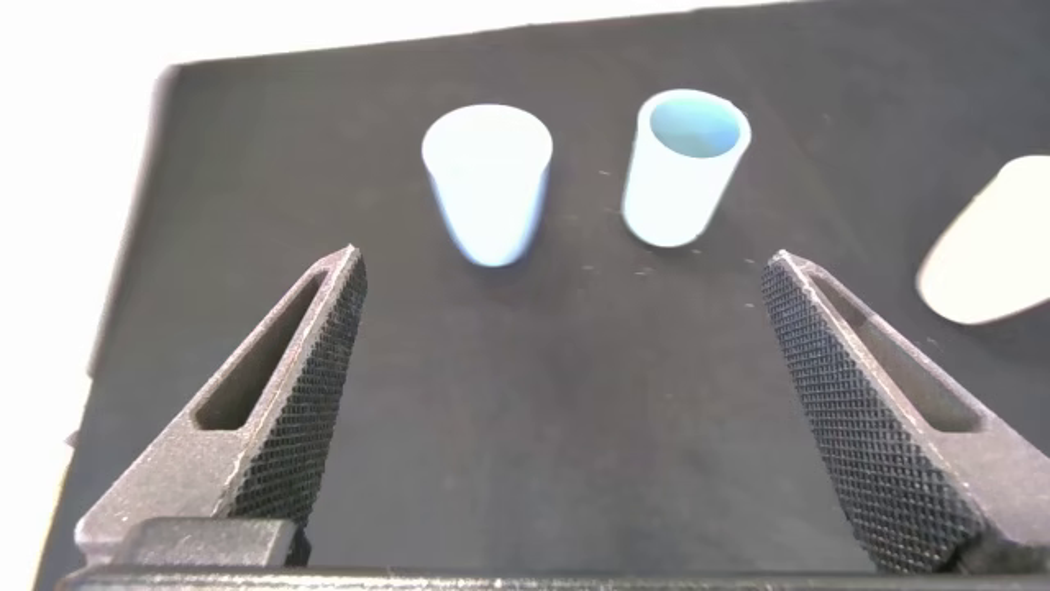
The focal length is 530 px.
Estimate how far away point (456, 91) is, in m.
0.539
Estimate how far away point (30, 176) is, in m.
0.379
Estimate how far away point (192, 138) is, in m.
0.515
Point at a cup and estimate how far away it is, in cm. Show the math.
Position in the image: (694, 130)
Edges: (639, 237), (710, 94)
Apparent size = √((710 - 639)² + (237 - 94)²) = 160 px
Real size ≈ 11.3 cm
Depth = focal length · real size / apparent size = 530 · 11.3 / 160 = 37.4 cm
